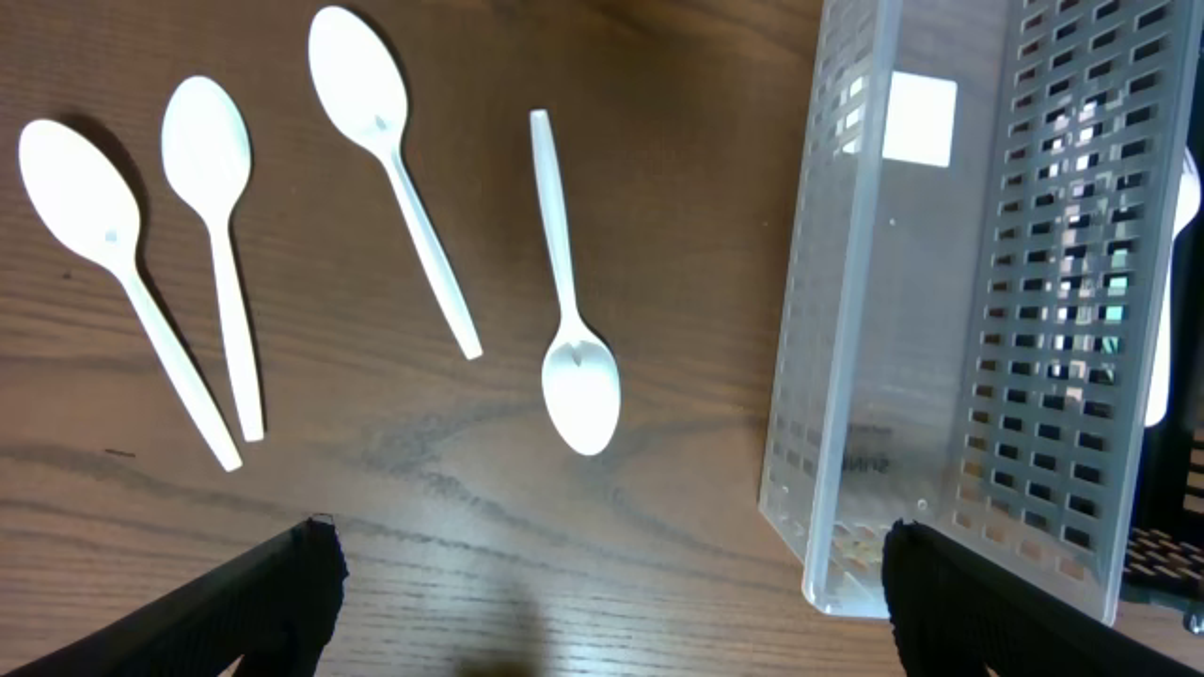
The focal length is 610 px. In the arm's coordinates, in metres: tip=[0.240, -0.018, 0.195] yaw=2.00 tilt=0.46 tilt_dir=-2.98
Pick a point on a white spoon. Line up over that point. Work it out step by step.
White spoon: pixel (584, 397)
Where the gripper would land: (549, 403)
Offset right in the picture ≈ 0.017 m
Offset up in the picture ≈ 0.003 m
Picture right, in the arm's axes = (cos(yaw), sin(yaw)) = (cos(2.00), sin(2.00)) = (-0.416, 0.909)
Picture up, in the arm's axes = (-sin(yaw), cos(yaw)) = (-0.909, -0.416)
Move = offset right × picture right + offset up × picture up = 0.017 × (-0.416, 0.909) + 0.003 × (-0.909, -0.416) = (-0.010, 0.014) m
Target = tip + move = (0.240, -0.018) + (-0.010, 0.014) = (0.230, -0.004) m
Distance to move = √((-0.010)² + 0.014²) = 0.017 m
Lined up already (within 0.02 m)? 0.017 < 0.02, so yes
